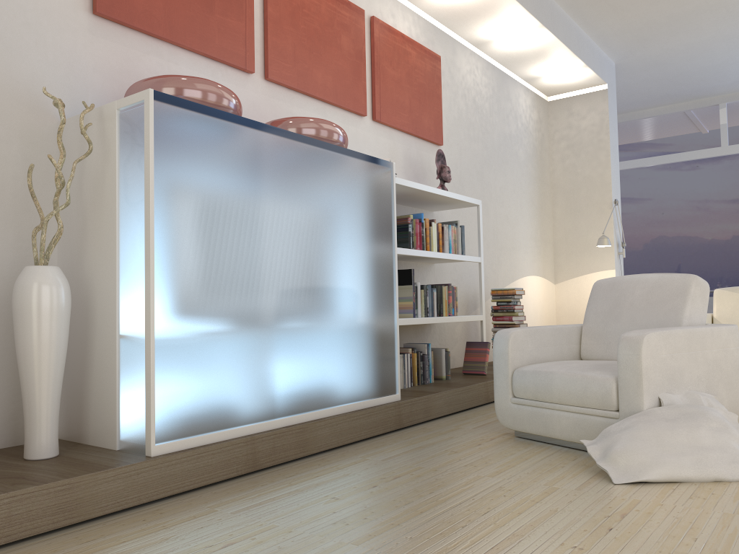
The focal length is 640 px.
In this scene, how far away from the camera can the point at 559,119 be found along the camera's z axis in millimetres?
7711

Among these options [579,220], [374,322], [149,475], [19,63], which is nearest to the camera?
[149,475]

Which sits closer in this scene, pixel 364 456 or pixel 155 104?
pixel 155 104

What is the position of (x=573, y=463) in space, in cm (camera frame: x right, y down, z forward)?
(90, 82, 281)

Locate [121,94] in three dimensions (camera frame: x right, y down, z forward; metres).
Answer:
(-1.21, -0.89, 3.11)

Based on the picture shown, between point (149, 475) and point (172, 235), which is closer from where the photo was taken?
point (149, 475)

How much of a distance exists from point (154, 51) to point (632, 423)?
2.89 metres

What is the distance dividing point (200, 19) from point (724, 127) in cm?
806

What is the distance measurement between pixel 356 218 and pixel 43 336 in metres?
1.66

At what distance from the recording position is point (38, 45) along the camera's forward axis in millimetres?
2797

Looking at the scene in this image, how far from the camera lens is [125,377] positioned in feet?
8.19

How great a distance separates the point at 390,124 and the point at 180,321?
2915 mm

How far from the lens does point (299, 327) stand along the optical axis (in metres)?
3.06

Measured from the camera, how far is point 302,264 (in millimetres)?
3098

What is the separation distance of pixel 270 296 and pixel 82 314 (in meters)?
0.79

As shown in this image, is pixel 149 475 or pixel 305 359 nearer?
pixel 149 475

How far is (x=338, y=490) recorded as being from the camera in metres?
2.46

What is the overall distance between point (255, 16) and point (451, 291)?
2.33m

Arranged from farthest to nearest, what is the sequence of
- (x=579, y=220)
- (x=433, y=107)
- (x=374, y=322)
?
(x=579, y=220)
(x=433, y=107)
(x=374, y=322)

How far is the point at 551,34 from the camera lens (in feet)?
19.7

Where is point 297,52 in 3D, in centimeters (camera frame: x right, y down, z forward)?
(-46, -144, 410)

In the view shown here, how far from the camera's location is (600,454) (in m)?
2.64

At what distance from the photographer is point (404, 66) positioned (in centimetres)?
513
